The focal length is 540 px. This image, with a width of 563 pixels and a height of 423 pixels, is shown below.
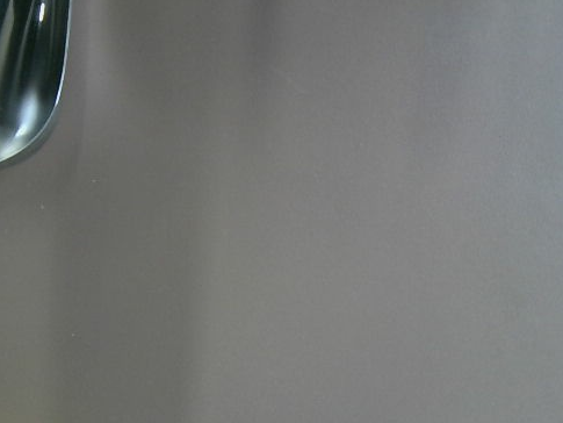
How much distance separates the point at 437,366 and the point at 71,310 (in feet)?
0.80

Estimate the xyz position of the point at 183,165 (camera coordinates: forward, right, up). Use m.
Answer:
(0.344, -0.063, 0.029)

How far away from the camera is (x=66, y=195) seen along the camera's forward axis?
0.35m

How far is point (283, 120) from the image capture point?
1.116ft

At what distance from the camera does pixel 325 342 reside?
353 mm

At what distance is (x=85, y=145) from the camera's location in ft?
1.13

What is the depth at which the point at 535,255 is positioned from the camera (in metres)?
0.34

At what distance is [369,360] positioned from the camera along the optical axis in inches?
13.89

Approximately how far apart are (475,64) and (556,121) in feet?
0.20

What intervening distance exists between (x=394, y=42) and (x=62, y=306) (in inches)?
10.77

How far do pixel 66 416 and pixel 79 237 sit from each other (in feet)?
0.40

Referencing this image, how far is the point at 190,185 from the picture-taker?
345 millimetres

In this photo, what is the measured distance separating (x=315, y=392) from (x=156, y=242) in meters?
0.14

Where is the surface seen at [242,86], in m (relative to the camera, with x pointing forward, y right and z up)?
(0.340, -0.025, 0.079)

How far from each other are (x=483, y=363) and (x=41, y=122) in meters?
0.32

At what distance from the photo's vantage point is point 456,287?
0.35 m

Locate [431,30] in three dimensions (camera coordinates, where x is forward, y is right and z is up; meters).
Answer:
(0.333, 0.092, 0.111)

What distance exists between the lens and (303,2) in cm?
33.4
